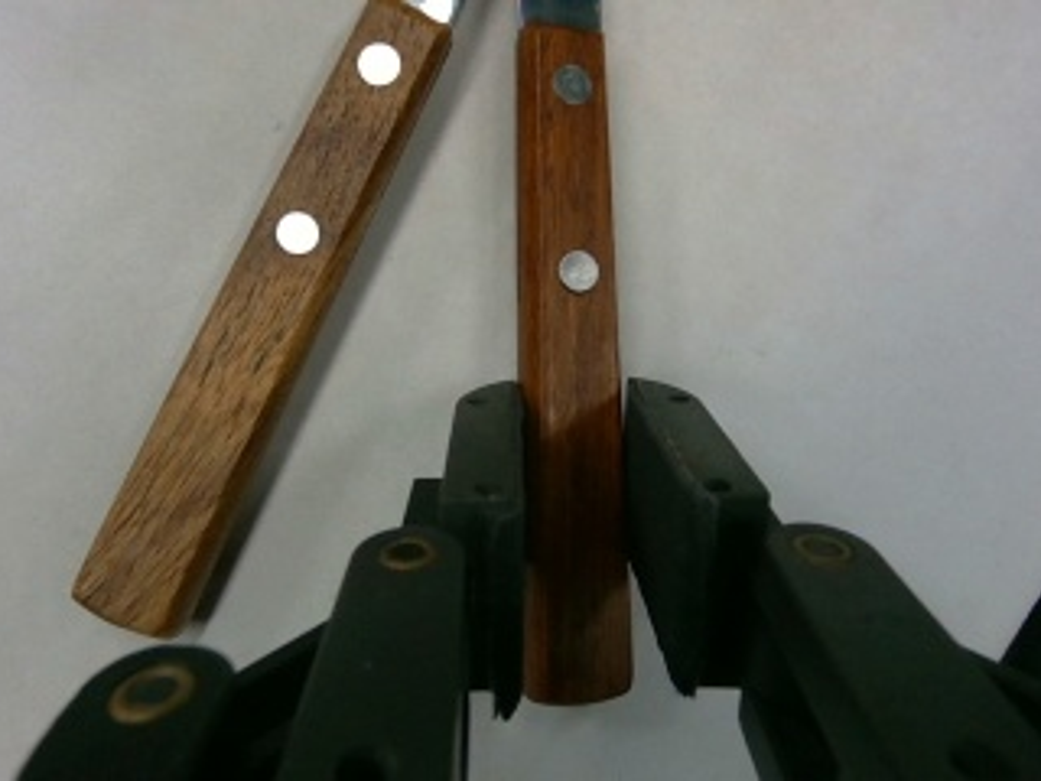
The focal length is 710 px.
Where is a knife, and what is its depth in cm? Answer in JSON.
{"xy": [157, 545], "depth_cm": 10.0}
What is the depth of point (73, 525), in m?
0.109
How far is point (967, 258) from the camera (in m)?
0.115
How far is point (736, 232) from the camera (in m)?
0.114
